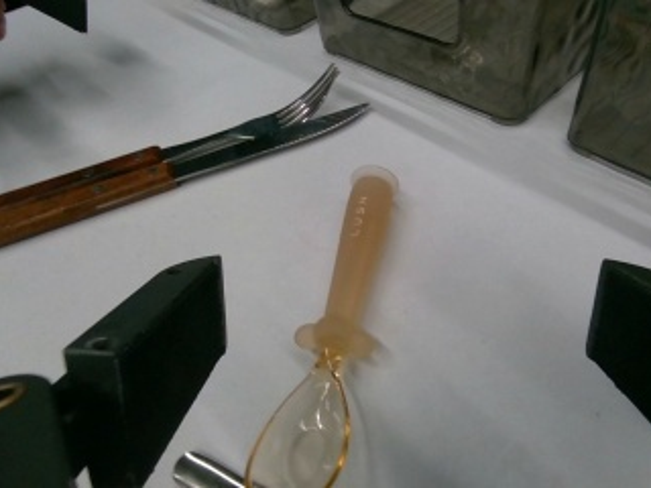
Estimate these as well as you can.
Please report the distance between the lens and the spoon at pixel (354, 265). 0.165 m
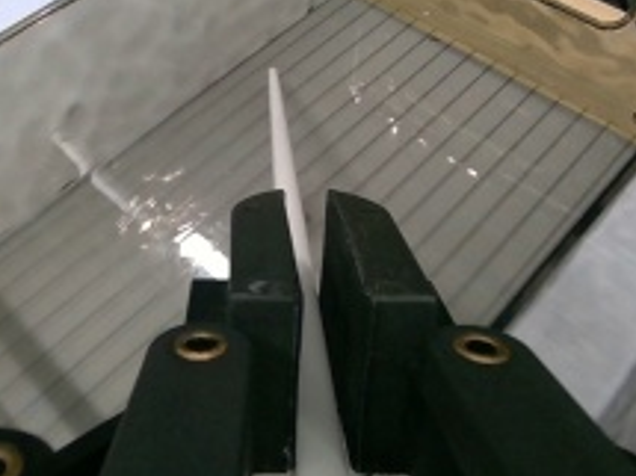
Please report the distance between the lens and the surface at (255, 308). 0.074 m
